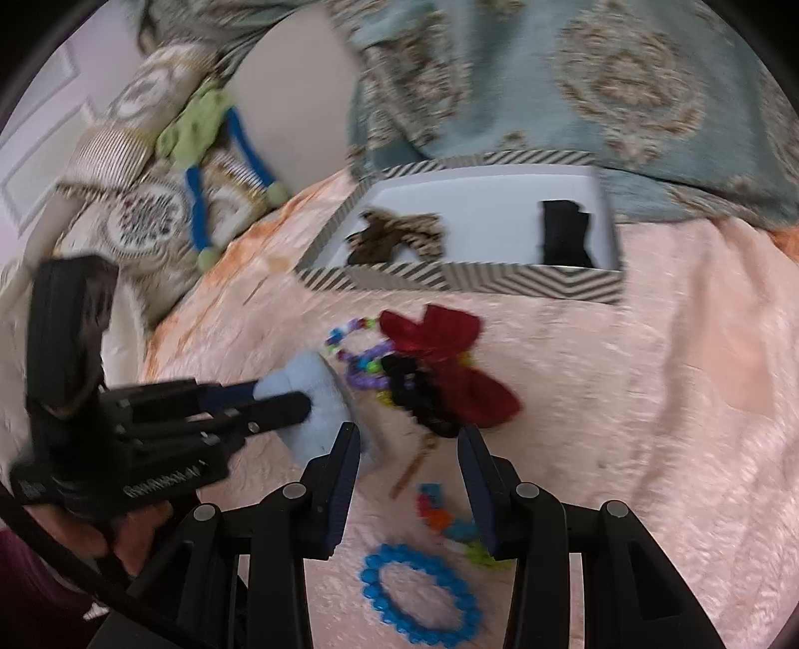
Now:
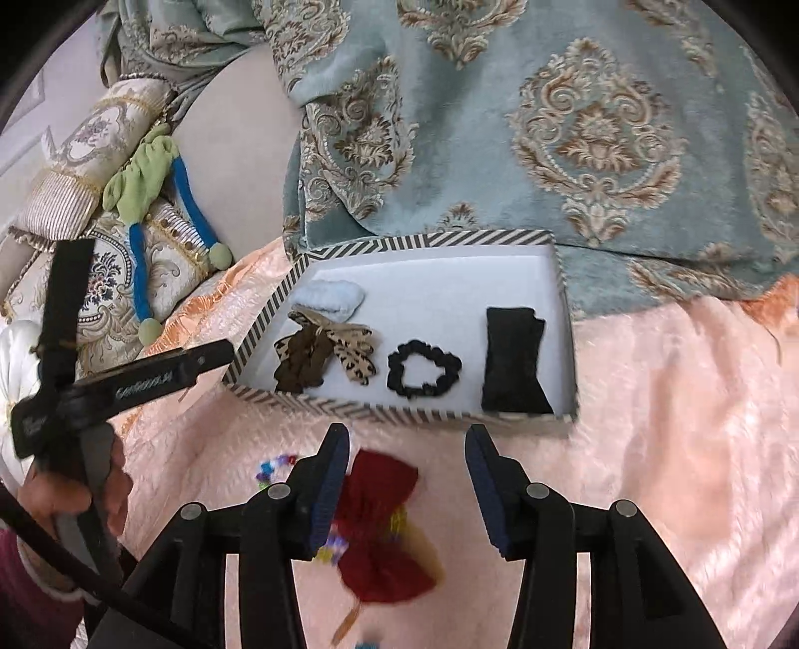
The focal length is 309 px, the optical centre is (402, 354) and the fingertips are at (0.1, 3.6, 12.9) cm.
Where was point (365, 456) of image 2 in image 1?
[433, 309]
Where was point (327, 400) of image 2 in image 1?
[400, 266]
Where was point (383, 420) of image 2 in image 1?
[451, 284]
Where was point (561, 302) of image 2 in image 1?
[605, 202]
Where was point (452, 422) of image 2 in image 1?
[515, 279]
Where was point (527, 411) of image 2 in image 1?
[581, 266]
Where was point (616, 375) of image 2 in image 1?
[657, 264]
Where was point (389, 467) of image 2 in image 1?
[458, 314]
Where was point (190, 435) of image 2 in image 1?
[257, 320]
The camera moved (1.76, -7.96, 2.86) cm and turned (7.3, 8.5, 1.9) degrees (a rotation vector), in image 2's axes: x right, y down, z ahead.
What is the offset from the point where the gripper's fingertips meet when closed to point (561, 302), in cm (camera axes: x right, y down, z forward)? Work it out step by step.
Match in image 1: (605, 202)
Lens distortion: too large to triangulate
Estimated depth ≈ 24.9 cm
Right of the camera ≈ 14.3 cm
Down from the camera ≈ -4.7 cm
From the fingertips = (right, down, depth) - fingertips = (14.3, -4.7, 24.9) - (0.1, 3.6, 12.9) = (14.2, -8.3, 12.0) cm
If I closed now, would that point be between the fingertips? no
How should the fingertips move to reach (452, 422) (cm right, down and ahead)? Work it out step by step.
Match in image 1: (515, 279)
Lens distortion: too large to triangulate
Estimated depth ≈ 21.1 cm
Right of the camera ≈ 3.5 cm
Down from the camera ≈ 4.8 cm
From the fingertips = (right, down, depth) - fingertips = (3.5, 4.8, 21.1) - (0.1, 3.6, 12.9) = (3.4, 1.2, 8.2) cm
If I closed now, would that point be between the fingertips? no
